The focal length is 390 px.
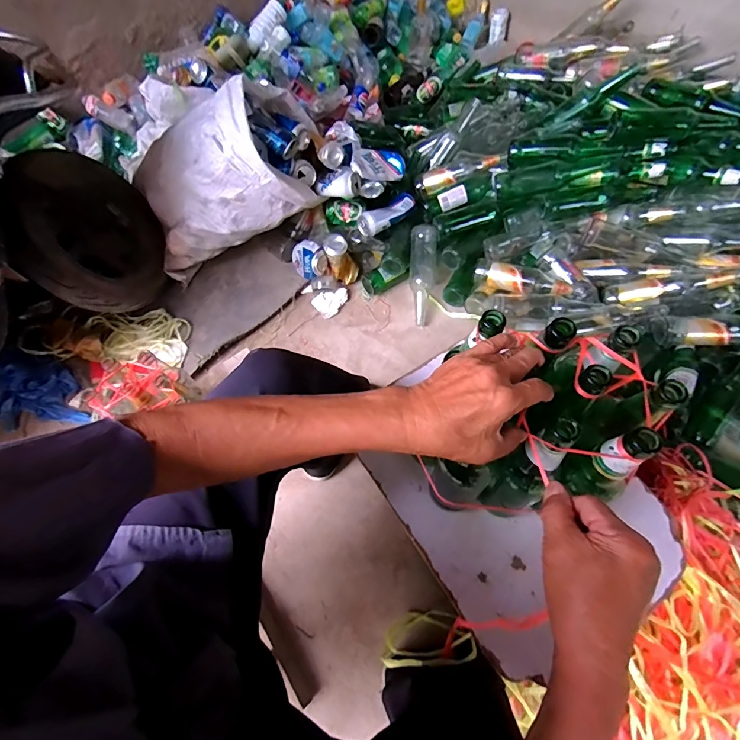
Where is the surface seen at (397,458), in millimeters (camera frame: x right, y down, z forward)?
(43, 138, 608)

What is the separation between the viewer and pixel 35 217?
30.57 inches

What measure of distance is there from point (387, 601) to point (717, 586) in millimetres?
570

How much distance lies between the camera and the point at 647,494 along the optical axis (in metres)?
0.563

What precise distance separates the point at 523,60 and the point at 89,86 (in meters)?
1.381

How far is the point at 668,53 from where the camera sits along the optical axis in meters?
1.133

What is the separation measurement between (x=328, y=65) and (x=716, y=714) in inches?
76.86

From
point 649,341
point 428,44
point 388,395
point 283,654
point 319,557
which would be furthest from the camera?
point 428,44

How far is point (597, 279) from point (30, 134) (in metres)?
1.637

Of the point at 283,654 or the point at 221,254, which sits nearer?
the point at 283,654

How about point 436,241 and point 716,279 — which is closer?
point 716,279

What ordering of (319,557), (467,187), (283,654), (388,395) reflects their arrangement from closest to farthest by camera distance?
(388,395), (283,654), (319,557), (467,187)

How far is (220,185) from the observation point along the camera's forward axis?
34.82 inches

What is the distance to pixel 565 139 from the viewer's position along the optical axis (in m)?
0.981

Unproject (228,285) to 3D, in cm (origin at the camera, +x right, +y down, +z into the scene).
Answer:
(-39.2, -23.4, 108.7)

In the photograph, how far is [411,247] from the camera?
103.2cm

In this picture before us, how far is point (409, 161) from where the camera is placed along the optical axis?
3.740ft

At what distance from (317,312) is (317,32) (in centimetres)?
107.7

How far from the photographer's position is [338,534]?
0.820 m

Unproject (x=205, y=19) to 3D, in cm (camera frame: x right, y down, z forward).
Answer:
(-57.5, -122.4, 136.4)

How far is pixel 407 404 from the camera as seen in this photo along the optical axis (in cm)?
33.5

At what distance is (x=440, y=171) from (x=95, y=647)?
1.166 meters

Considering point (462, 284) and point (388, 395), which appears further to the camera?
point (462, 284)
